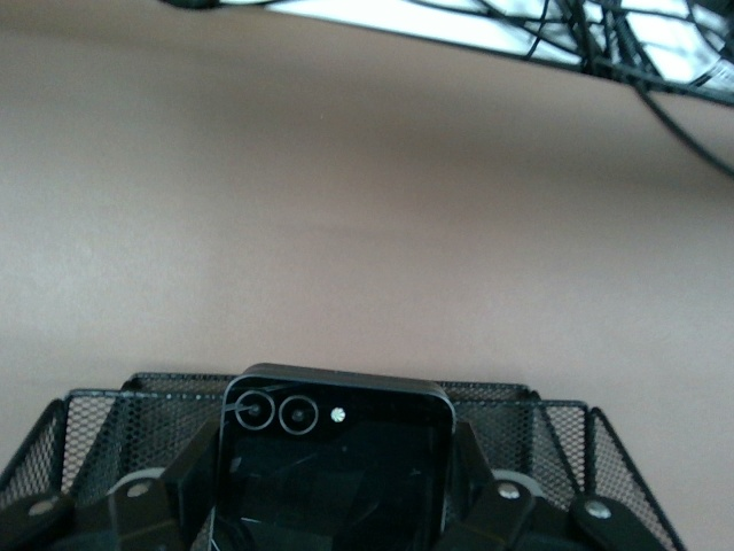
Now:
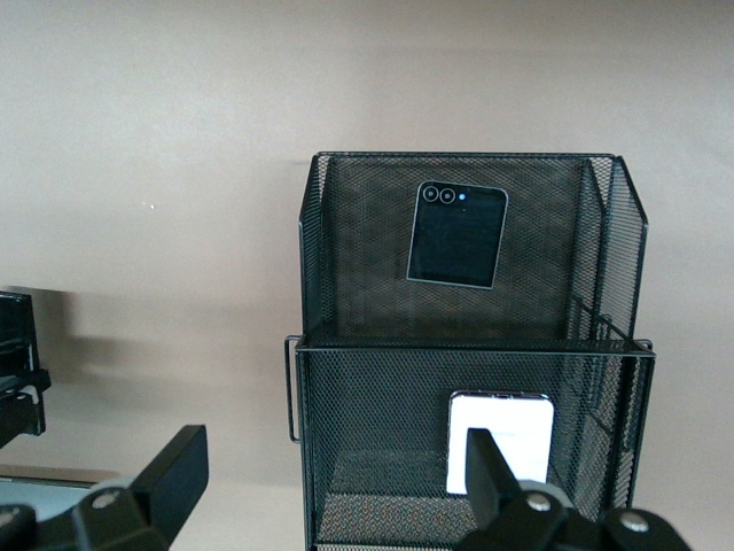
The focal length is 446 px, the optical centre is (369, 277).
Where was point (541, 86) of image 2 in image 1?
[462, 286]
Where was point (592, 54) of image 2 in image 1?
[522, 250]
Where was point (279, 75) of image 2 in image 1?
[58, 242]
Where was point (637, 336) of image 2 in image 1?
out of view
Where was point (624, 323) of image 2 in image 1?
out of view
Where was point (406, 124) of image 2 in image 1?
[264, 330]
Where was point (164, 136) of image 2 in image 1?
out of view
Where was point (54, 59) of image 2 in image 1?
out of view
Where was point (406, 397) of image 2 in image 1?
out of view
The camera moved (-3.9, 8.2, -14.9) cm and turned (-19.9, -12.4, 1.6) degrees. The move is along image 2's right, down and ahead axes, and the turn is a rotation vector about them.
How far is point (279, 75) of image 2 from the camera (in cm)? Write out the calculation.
Same point in image 1: (58, 242)
Lens distortion: small
Without the rotation = (58, 242) rotated by (19.9, 12.4, -1.6) degrees = (163, 97)
Parallax in x = 163 - 279 = -116 px
Pixels from centre = 163 - 369 = -206 px
Depth = (focal length * move right - pixels from centre * move ahead) / parallax = (446 * (-3.9) - (-206) * (-14.9)) / (-116) = (-1739.4 - 3069.4) / (-116) = -4808.8 / (-116) = 41.5 cm
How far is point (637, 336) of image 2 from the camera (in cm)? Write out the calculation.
Same point in image 1: out of view, so can't triangulate
Estimated depth ~ 44.9 cm
